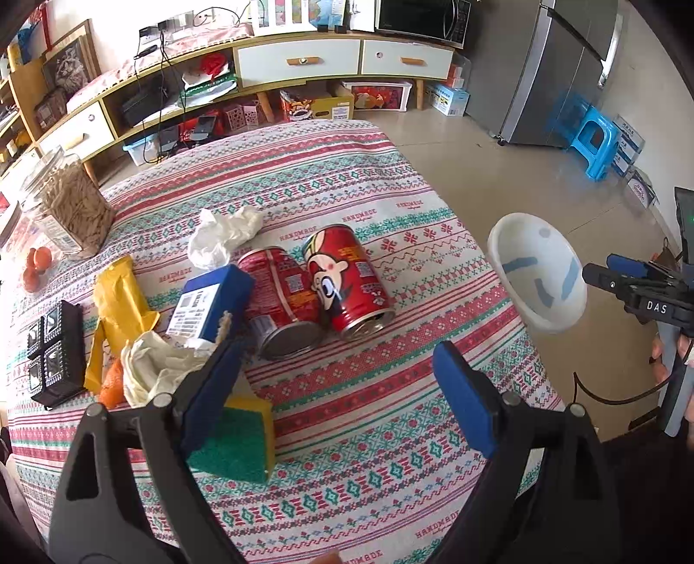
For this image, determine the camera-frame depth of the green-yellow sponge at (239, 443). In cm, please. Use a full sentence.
The estimated depth of the green-yellow sponge at (239, 443) from the camera is 13.6 cm.

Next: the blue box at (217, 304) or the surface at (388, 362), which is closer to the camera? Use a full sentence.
In the depth comparison of the blue box at (217, 304) and the surface at (388, 362), the closer one is the blue box at (217, 304).

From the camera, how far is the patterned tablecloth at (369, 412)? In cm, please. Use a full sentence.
The z-distance from the camera to the patterned tablecloth at (369, 412) is 18.7 cm.

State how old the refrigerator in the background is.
Can't tell its age from the photo.

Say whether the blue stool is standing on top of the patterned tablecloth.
No, it's on the floor.

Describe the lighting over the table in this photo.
The table is brightly and fairly evenly lit.

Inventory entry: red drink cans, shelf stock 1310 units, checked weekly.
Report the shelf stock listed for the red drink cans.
1310 units

